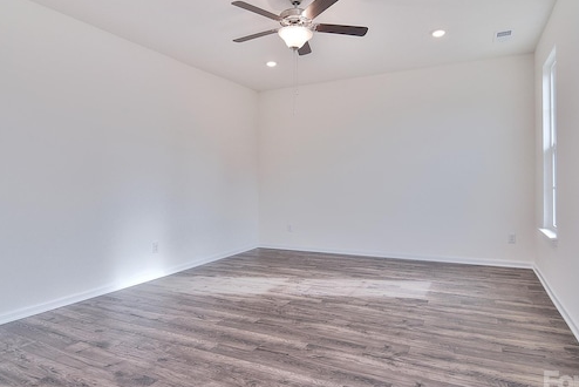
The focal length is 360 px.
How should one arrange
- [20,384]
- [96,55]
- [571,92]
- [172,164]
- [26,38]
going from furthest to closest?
[172,164], [96,55], [26,38], [571,92], [20,384]

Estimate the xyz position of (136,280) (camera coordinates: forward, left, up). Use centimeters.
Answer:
(400, 169, -96)

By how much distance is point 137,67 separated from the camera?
3.96 metres

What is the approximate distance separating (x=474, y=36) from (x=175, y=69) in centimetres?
343

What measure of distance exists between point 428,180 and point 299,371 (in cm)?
354

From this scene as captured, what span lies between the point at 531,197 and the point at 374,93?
2.42 metres

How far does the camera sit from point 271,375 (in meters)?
2.10

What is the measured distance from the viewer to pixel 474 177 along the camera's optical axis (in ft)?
15.4

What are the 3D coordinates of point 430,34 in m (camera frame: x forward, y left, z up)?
(3.71, -1.46, 1.64)

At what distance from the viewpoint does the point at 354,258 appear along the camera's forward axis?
17.0 feet

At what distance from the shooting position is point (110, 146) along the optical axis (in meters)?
3.70

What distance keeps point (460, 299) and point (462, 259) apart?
1.58m

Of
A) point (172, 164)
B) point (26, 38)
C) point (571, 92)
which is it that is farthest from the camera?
point (172, 164)

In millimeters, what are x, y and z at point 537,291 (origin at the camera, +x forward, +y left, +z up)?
(3542, -2426, -957)

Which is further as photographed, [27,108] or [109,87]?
[109,87]

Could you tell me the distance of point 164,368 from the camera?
2194 millimetres

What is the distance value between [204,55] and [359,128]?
7.82 ft

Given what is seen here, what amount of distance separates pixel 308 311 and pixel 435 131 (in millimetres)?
3107

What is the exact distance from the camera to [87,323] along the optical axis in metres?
2.91

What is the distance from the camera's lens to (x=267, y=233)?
6122 millimetres

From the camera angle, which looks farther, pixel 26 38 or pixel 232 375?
pixel 26 38

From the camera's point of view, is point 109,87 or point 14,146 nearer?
point 14,146

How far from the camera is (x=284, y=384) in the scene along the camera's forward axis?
201 centimetres
